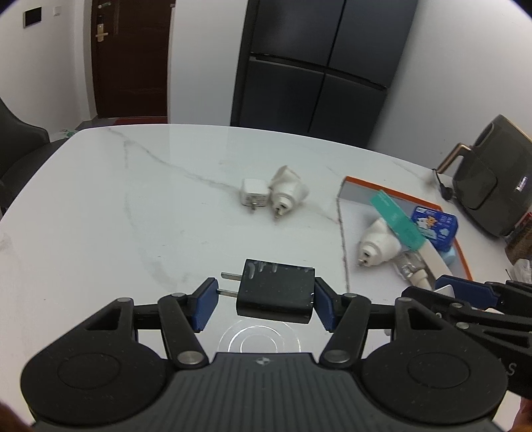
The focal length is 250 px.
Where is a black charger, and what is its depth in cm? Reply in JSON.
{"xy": [275, 293], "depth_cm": 13.4}
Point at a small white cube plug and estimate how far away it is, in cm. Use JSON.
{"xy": [254, 194], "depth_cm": 36.5}
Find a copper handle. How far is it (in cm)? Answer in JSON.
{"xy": [454, 157], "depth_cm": 51.4}
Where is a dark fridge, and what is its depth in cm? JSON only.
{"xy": [319, 59], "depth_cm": 102.9}
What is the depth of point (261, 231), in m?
0.352
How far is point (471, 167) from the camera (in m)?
0.473
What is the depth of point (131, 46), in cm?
142.1
